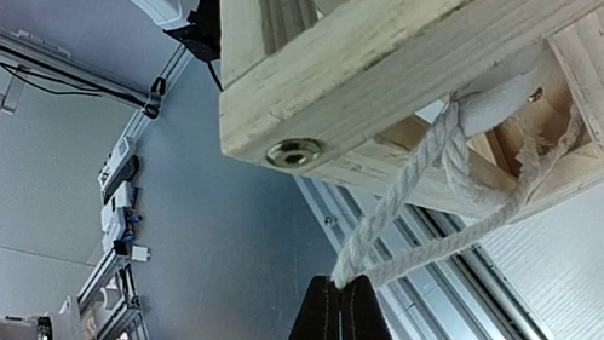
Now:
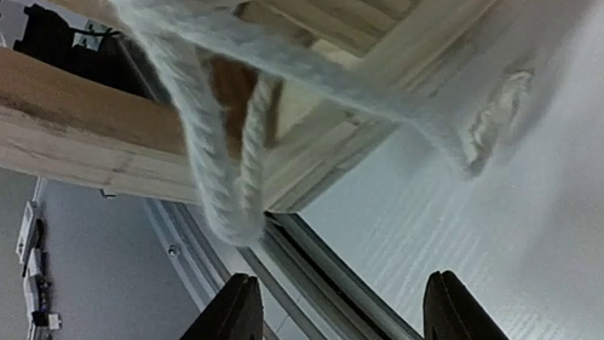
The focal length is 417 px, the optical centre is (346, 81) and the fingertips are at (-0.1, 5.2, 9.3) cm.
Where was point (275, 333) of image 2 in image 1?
[421, 296]
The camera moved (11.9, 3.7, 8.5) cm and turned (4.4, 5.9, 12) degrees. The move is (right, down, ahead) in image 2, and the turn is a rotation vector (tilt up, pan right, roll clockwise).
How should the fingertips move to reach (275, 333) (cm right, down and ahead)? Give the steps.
In image 1: (421, 296)
Lens distortion: too large to triangulate
Depth by eye ≈ 23.2 cm
Right of the camera ≈ -4.5 cm
Down from the camera ≈ 16.2 cm
Offset = (right, down, depth) - fingertips = (-4.5, 16.2, 23.2) - (-0.1, 5.2, 9.3) = (-4.4, 11.0, 13.9) cm
Between the fingers? no
